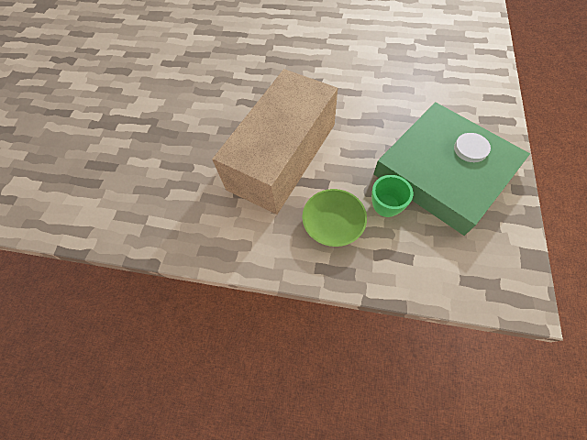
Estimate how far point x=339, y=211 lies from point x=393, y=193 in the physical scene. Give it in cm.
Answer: Around 9.7 cm.
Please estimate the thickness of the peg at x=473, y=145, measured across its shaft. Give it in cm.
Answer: Around 5.4 cm.
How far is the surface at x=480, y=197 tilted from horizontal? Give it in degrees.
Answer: Around 0°.
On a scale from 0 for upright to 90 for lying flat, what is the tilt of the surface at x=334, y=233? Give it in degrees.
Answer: Around 87°.
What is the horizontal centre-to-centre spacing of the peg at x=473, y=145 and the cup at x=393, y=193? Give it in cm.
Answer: Around 16.5 cm.
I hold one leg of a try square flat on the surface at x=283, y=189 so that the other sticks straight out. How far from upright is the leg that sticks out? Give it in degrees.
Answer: Around 90°.
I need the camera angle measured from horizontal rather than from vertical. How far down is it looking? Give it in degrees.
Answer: Around 64°.
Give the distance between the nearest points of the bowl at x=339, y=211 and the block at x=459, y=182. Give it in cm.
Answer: Around 7.1 cm.
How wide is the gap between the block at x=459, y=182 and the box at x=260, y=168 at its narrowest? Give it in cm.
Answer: Around 11.3 cm.
